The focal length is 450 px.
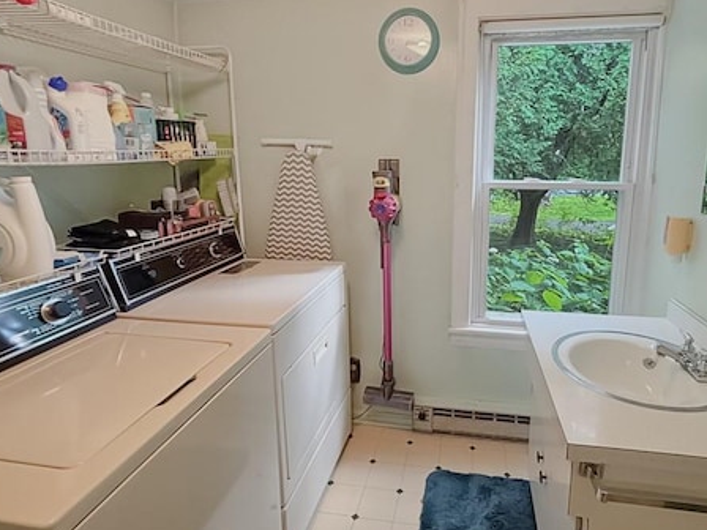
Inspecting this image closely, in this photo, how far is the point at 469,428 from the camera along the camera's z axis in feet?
7.55

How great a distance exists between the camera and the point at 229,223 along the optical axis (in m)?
2.15

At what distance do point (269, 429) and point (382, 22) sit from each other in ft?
5.56

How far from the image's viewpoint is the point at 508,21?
1780 mm

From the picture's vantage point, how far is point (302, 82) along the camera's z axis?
210cm

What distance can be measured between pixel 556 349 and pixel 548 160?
97cm

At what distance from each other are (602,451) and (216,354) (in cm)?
96

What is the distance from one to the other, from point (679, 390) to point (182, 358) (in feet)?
4.69

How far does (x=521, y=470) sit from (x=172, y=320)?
5.36 ft

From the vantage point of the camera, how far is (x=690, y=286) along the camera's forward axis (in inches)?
58.6

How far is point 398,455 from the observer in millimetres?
2212

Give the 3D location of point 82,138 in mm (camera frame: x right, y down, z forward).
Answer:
(-795, -385, 1405)

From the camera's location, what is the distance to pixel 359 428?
2430 millimetres

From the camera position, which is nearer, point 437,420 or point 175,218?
point 175,218

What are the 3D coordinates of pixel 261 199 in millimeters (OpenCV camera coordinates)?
(-457, -341, 2319)

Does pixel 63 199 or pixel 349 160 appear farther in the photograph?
pixel 349 160

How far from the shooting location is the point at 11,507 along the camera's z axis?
765 millimetres

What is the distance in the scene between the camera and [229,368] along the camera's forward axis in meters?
1.17

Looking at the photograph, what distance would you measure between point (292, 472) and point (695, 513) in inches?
46.1

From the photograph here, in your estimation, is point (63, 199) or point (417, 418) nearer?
point (63, 199)

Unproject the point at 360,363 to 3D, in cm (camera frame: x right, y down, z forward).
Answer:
(5, 50, 238)
